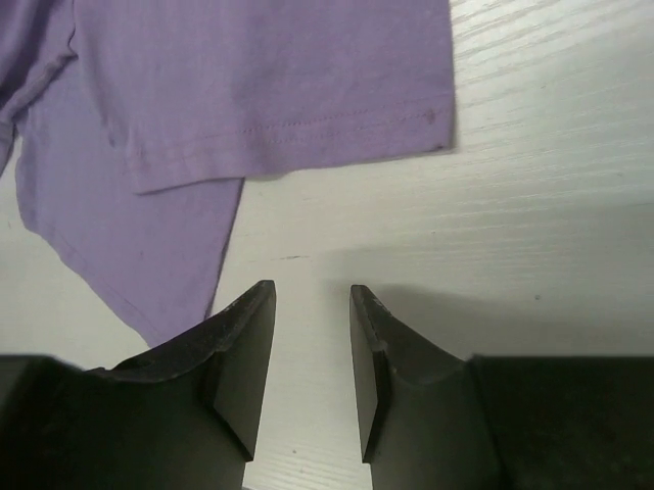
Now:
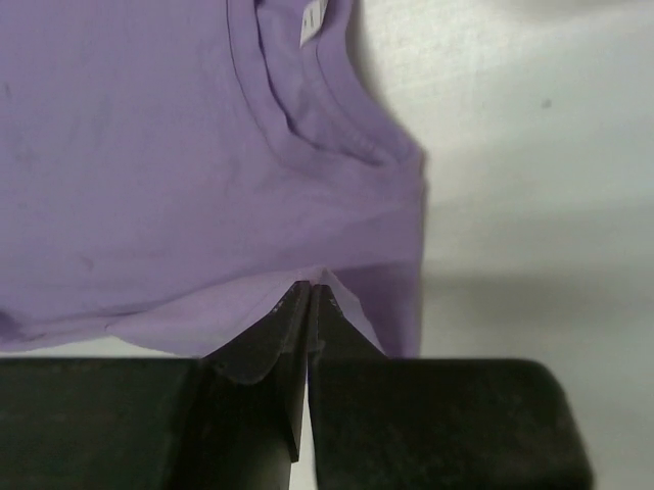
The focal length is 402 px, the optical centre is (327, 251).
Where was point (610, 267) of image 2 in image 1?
out of view
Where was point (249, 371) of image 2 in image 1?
on the gripper
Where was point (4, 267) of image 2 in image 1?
out of view
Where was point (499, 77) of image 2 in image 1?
out of view
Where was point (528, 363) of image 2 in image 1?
on the gripper
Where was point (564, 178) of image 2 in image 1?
out of view
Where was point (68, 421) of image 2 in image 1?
on the gripper
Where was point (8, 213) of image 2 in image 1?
out of view
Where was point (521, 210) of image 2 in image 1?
out of view
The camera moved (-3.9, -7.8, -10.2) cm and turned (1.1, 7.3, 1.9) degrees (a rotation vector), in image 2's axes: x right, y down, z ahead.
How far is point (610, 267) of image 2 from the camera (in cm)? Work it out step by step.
Same point in image 1: out of view, so can't triangulate
Estimated depth ≈ 20.1 cm
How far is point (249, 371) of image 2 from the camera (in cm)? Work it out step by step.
Same point in image 1: it moves with the camera, so can't triangulate
Estimated depth ≈ 7.2 cm
